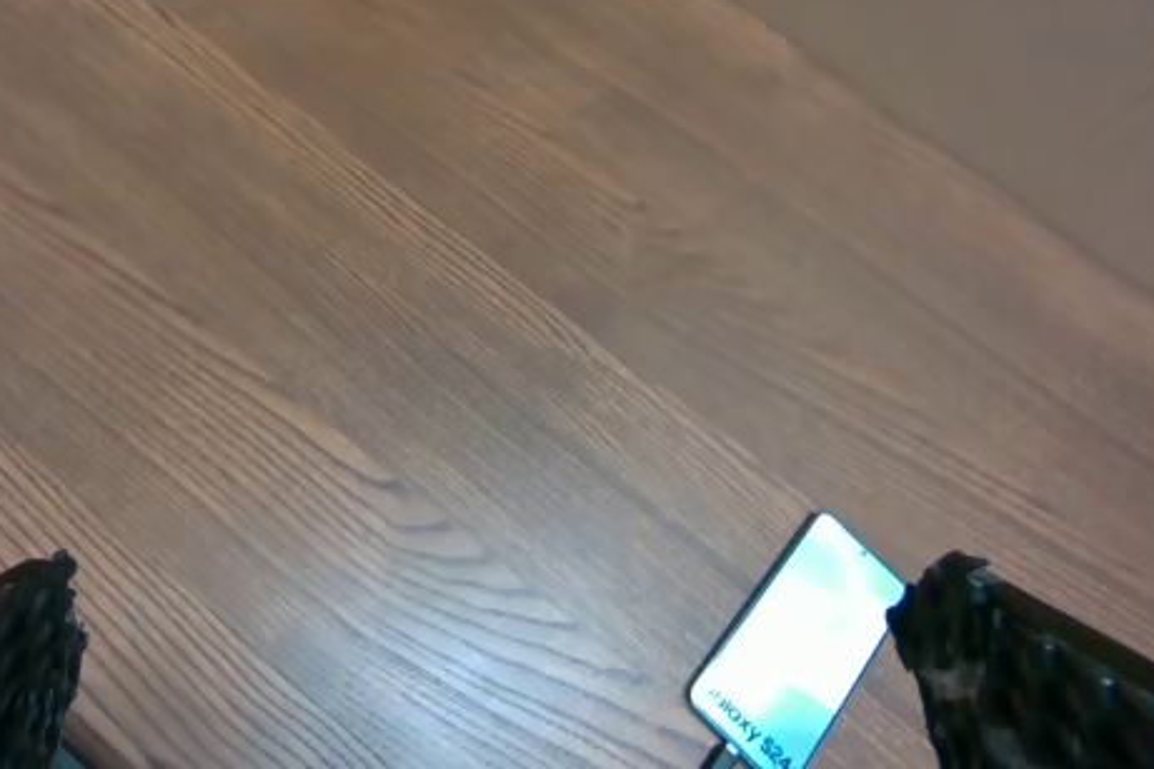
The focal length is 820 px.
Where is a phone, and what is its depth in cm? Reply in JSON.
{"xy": [784, 667], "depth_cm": 48.4}
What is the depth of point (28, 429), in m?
0.451
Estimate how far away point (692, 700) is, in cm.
46.6
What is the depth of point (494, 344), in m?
0.535
